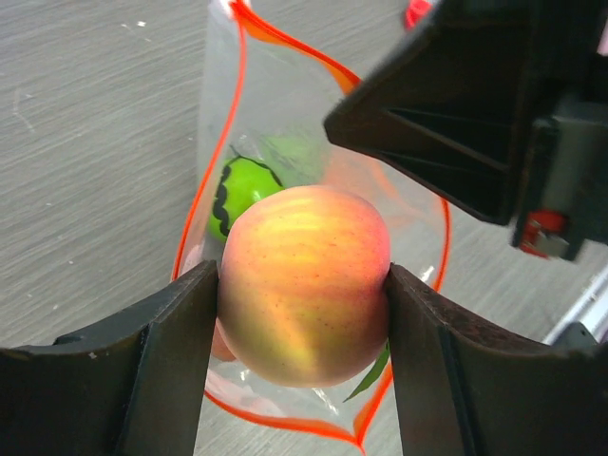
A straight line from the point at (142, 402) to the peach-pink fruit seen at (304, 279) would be 6.0 cm long.
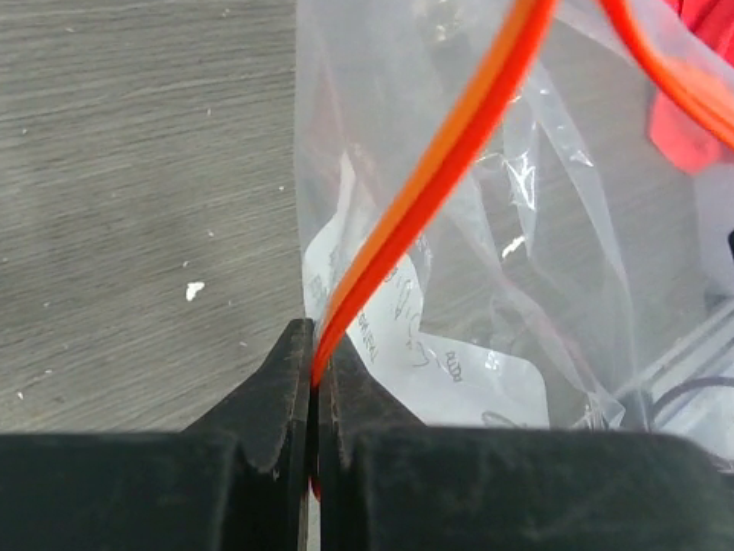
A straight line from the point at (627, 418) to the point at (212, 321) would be 39.4 cm long.
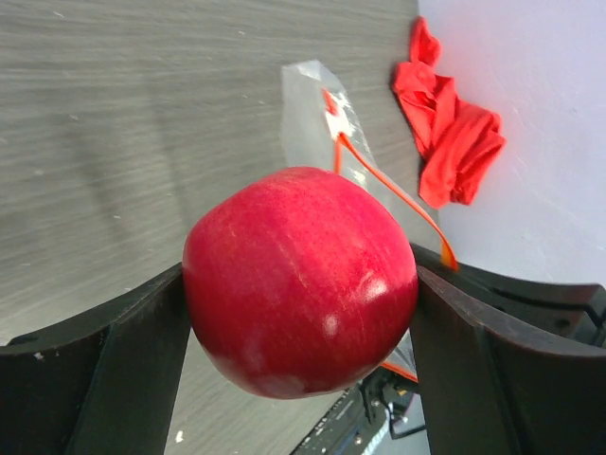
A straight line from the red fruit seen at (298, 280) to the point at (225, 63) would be 29.1 cm long.
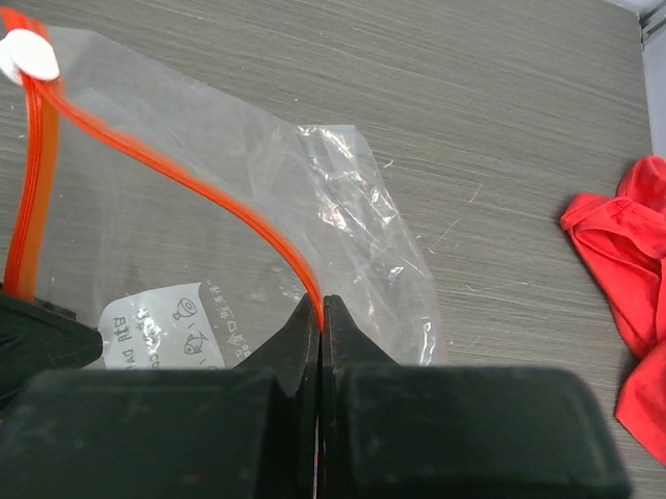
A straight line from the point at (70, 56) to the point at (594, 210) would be 48.3 cm long.
